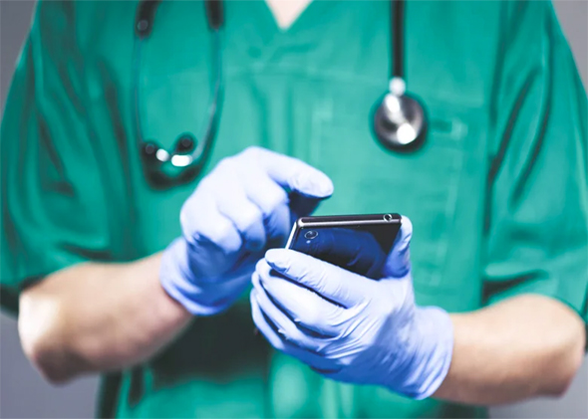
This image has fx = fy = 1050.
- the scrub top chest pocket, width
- 12.0 centimetres
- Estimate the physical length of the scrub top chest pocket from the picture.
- 18.7 centimetres
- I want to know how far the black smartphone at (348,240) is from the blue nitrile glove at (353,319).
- 6.3 centimetres
